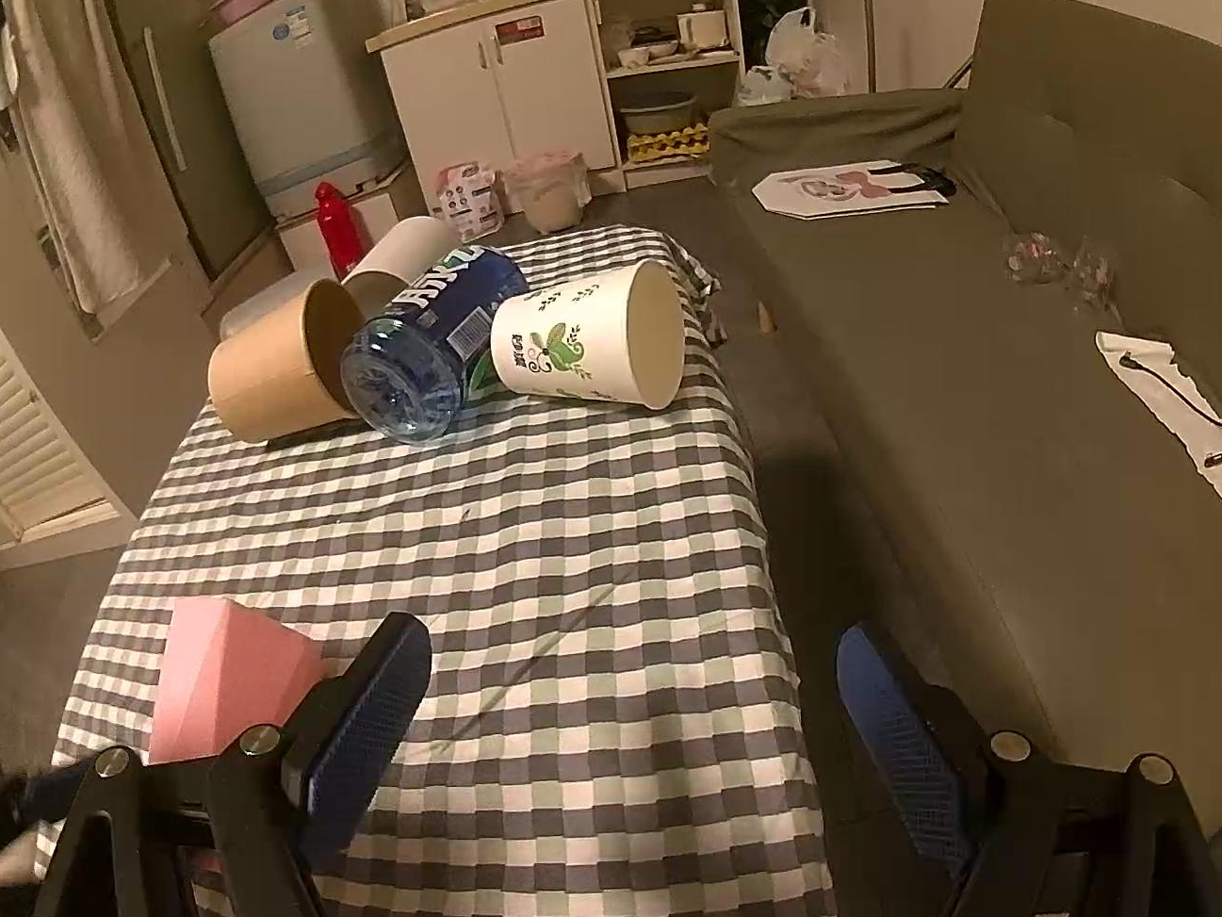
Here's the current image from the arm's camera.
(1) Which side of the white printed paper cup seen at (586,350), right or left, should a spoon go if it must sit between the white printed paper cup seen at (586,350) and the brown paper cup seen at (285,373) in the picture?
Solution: left
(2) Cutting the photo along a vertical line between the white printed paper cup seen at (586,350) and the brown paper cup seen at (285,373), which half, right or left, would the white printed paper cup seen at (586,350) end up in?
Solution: right
